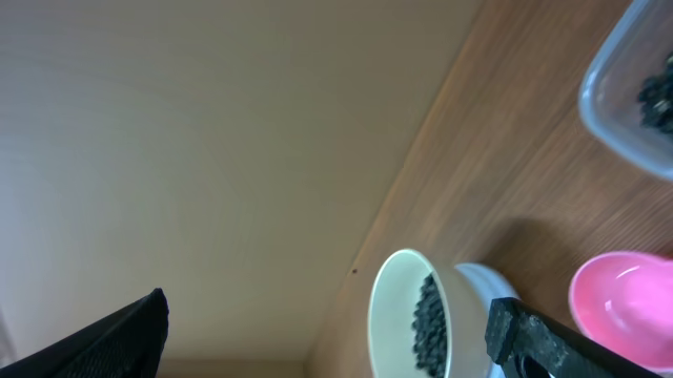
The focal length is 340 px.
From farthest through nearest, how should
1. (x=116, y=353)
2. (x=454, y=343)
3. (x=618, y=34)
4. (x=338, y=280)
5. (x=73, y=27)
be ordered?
(x=338, y=280), (x=73, y=27), (x=454, y=343), (x=618, y=34), (x=116, y=353)

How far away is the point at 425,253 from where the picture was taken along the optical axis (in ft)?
1.709

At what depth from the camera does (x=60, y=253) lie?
66.4 centimetres

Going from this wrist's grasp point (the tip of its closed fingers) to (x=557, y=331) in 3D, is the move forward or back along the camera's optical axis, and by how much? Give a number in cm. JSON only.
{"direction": "back", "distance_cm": 2.3}

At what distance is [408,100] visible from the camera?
1.820 ft

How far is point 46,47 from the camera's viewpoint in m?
0.439

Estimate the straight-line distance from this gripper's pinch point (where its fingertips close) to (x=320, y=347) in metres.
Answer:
0.932

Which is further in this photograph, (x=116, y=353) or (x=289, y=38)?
(x=289, y=38)

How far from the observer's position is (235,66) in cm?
48.6

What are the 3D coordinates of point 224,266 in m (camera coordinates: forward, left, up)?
(0.745, 0.237, -0.170)

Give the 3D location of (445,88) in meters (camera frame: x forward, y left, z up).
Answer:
(0.534, -0.177, 0.157)

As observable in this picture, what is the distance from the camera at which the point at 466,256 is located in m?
0.432

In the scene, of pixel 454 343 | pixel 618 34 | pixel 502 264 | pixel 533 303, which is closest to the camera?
pixel 618 34

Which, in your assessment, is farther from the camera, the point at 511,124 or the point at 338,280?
the point at 338,280

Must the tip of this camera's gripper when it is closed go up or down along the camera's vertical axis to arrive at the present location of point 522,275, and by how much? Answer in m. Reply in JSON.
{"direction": "down", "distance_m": 0.054}

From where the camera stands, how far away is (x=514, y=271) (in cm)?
35.6

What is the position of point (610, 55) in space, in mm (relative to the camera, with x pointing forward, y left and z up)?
(224, -184, 89)

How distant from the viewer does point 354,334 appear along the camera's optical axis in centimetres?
72.1

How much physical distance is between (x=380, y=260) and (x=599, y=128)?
19.13 inches

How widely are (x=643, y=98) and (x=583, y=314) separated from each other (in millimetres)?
159

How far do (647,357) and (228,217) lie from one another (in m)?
0.603

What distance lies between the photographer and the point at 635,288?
240mm

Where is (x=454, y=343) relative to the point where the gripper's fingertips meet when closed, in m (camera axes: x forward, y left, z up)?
(0.188, -0.102, -0.095)

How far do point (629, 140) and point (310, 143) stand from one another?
435 mm

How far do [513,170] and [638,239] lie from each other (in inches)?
5.58

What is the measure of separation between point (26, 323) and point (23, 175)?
1.497 feet

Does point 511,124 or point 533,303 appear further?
point 511,124
